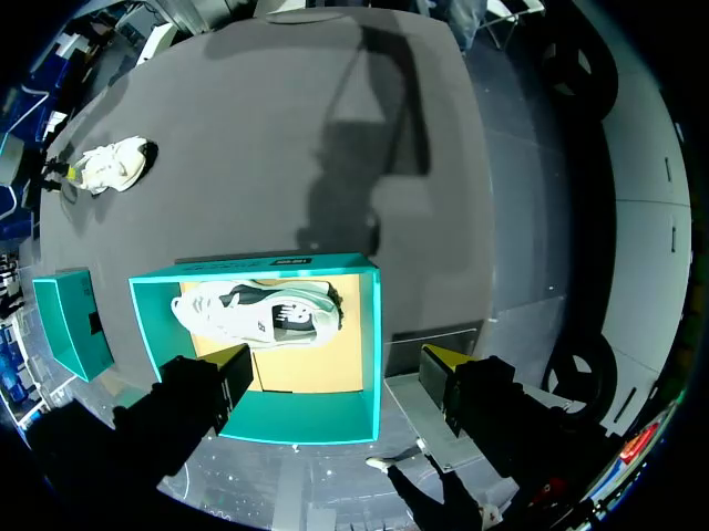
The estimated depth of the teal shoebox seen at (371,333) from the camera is 12.1 inches.
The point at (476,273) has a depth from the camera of 16.7 inches.
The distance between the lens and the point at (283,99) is 13.8 inches.
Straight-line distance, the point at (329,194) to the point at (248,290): 8.0 inches.
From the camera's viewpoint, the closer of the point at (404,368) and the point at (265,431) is the point at (265,431).
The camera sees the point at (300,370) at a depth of 16.6 inches.
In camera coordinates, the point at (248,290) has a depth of 13.0 inches.
